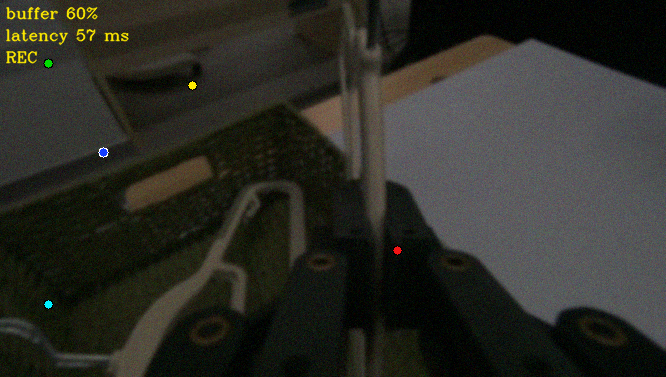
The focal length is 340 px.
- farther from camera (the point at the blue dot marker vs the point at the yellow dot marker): The point at the yellow dot marker
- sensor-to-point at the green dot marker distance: 103.5 centimetres
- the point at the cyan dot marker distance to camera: 27.5 centimetres
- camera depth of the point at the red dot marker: 7.9 centimetres
